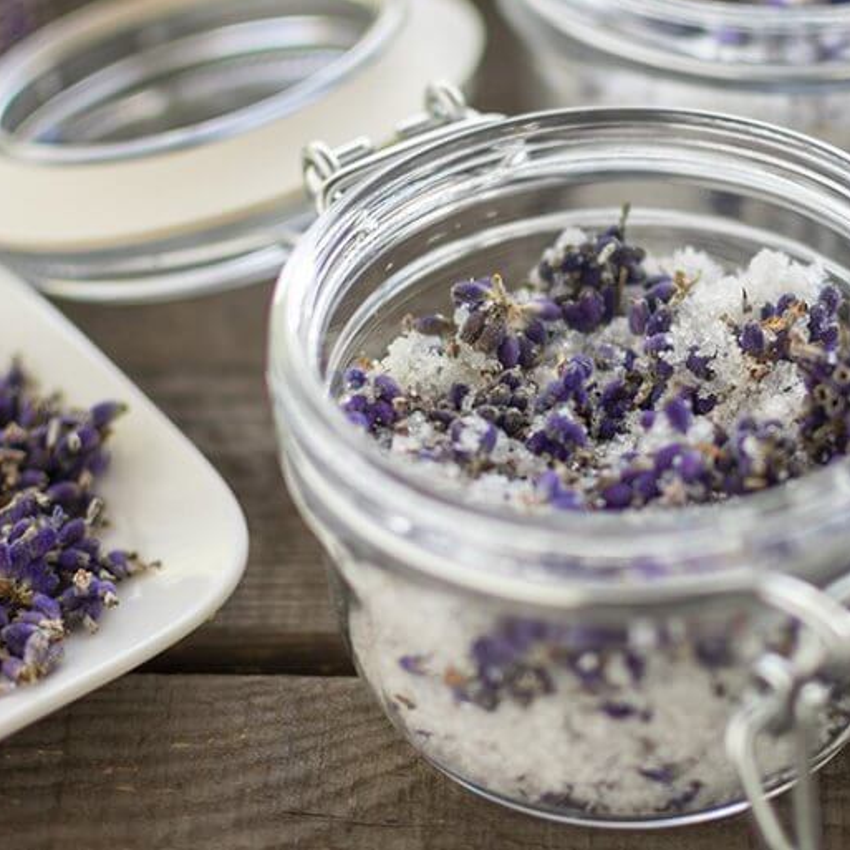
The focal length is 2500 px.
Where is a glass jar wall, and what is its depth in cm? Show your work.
Pixel: (607, 592)
Edges: (572, 817), (643, 110)
Size in pixels = √((643 − 572)² + (817 − 110)²) = 711 px
Physical size ≈ 8.1 cm
Distance from the camera = focal length × physical size / size in pixels = 2500 × 8.1 / 711 = 28.5 cm
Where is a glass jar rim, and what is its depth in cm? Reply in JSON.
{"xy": [625, 531], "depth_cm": 26.4}
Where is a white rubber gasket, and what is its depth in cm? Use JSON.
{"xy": [202, 166], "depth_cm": 37.2}
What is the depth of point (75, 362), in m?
0.355
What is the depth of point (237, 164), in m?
0.372
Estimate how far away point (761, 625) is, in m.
0.269
